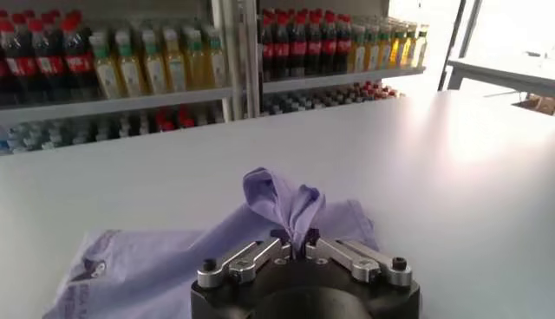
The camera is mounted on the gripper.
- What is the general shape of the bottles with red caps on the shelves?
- Cylindrical with narrow necks
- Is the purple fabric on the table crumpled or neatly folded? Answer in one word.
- Crumpled
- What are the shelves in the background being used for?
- Holding bottled drinks
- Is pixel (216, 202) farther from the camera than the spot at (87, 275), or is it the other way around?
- Pixel (216, 202)
